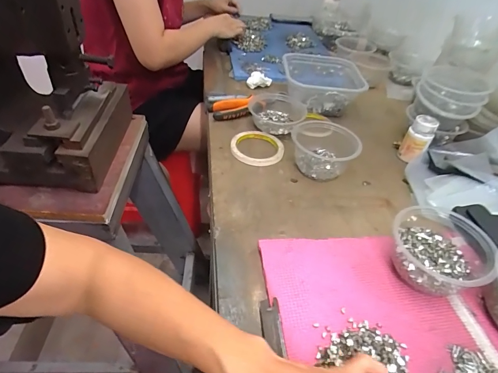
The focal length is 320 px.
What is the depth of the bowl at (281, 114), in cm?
66.6
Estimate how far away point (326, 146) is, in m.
0.553
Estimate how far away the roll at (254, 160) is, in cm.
60.4
